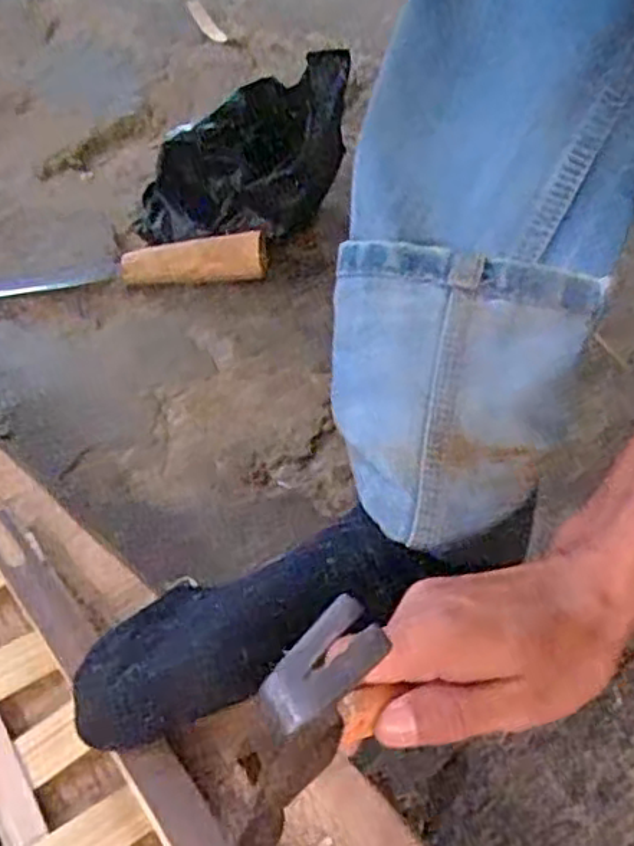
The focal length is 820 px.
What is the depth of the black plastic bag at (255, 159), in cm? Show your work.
Endpoints: (133, 226), (342, 121)
Actual size ≈ 22.4 cm
Size in the image = √((342 - 133)² + (226 - 121)²) = 234 px
Depth = focal length × actual size / size in the image = 820 × 22.4 / 234 = 78.5 cm
